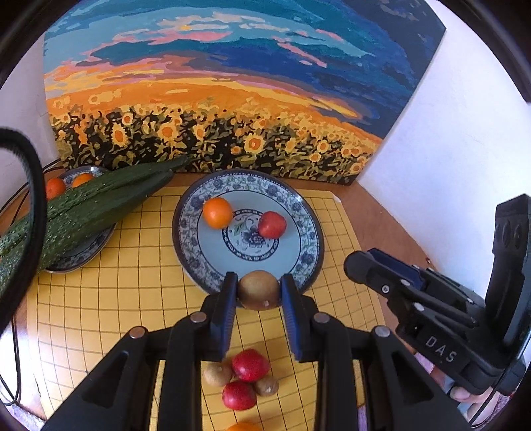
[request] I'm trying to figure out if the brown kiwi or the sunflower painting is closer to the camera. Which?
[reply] The brown kiwi, it seems.
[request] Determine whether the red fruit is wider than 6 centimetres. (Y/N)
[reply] N
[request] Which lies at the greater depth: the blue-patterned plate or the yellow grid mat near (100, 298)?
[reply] I'd go with the blue-patterned plate.
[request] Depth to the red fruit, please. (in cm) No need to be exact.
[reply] 22 centimetres from the camera.
